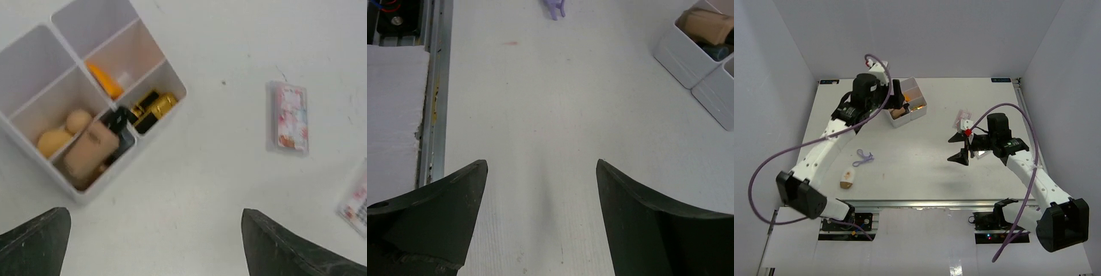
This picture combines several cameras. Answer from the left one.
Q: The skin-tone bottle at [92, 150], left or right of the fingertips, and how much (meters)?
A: Left 0.072 meters
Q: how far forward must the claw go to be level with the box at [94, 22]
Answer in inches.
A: About 12.4 inches
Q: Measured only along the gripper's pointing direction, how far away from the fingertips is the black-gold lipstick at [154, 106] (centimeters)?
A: About 26.3 centimeters
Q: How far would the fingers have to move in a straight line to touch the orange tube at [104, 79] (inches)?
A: About 10.6 inches
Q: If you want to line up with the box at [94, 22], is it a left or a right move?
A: Left
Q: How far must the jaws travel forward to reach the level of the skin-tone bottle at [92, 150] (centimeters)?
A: About 16.1 centimeters
